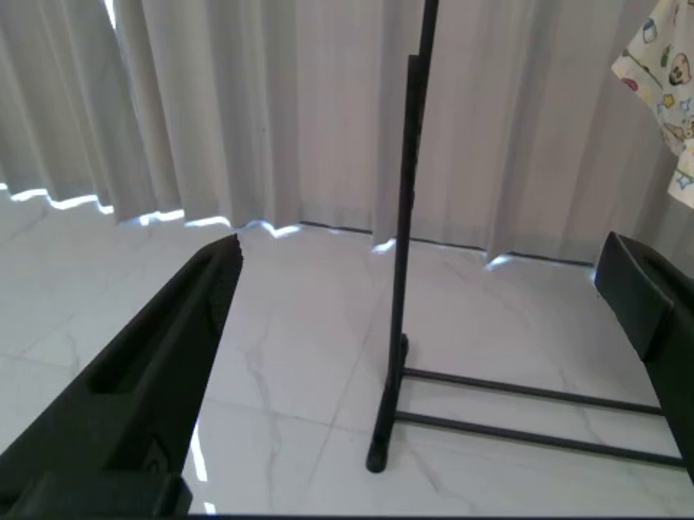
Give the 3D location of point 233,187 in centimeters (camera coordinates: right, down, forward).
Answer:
(-40.4, -26.3, 173.5)

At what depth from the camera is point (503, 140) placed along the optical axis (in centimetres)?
148.8

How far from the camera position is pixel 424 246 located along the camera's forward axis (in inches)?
67.28

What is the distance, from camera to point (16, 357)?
1189 millimetres

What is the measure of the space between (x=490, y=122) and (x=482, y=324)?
25.74 inches

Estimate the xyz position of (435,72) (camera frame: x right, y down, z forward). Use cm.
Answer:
(28.2, -58.7, 145.5)

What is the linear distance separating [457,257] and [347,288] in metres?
0.436

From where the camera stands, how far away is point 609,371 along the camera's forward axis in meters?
1.173

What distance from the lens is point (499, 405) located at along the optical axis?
1.074 m

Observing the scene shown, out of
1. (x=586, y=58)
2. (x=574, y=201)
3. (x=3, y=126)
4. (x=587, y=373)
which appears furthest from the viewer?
(x=3, y=126)

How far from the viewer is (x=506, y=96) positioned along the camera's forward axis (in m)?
1.434

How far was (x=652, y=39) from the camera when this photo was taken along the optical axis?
2.455 feet

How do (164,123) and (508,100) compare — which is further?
(164,123)

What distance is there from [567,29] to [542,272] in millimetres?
762

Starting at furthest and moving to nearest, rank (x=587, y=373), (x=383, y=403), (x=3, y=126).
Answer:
(x=3, y=126) > (x=587, y=373) > (x=383, y=403)

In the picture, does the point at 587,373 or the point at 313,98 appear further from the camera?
the point at 313,98

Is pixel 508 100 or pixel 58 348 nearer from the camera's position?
pixel 58 348

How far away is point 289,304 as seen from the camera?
140.1 cm

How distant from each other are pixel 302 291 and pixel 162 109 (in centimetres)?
83.1

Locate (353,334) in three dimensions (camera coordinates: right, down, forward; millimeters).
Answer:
(22, 205, 1291)

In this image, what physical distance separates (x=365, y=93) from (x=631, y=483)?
1284 millimetres

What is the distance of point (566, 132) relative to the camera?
1442mm

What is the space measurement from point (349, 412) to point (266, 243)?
31.67 inches
